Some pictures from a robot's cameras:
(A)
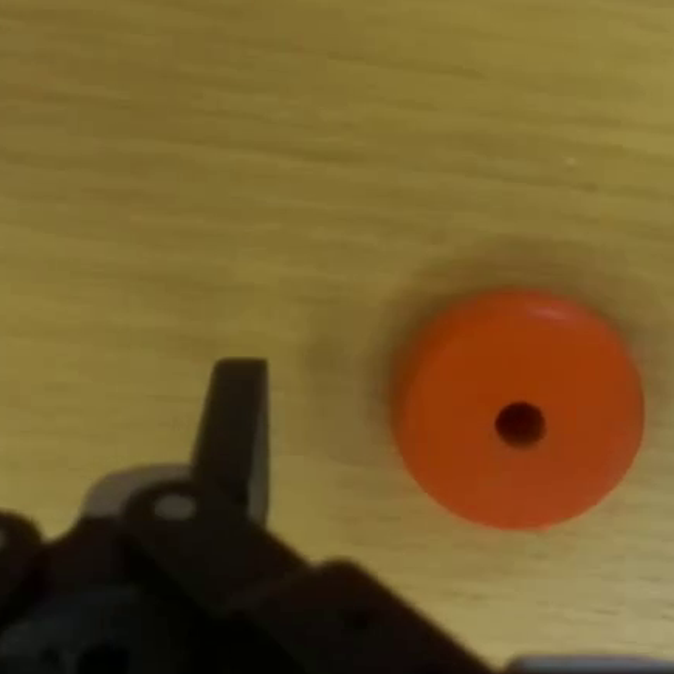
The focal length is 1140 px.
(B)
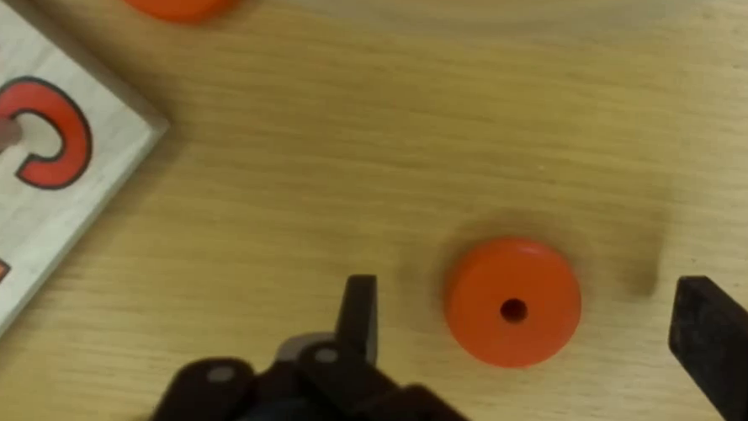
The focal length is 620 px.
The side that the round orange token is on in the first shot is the right.
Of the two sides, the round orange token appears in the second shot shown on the right.
